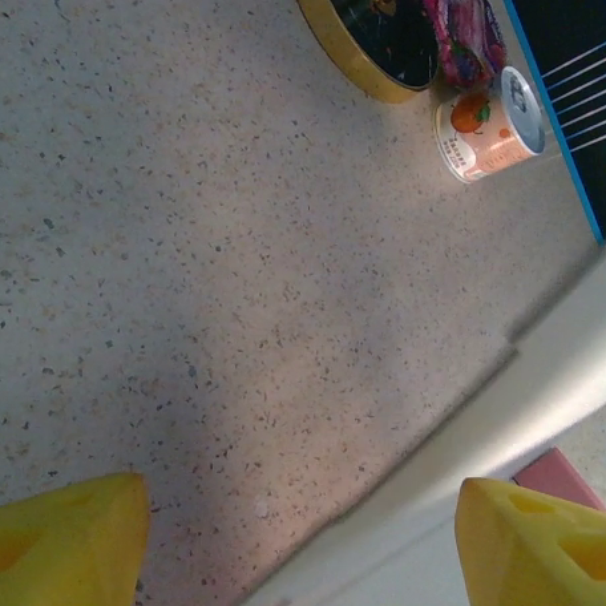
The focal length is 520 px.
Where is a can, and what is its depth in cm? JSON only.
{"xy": [488, 130], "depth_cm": 40.8}
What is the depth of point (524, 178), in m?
0.561
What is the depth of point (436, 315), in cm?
37.7
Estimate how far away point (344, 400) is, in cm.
29.1
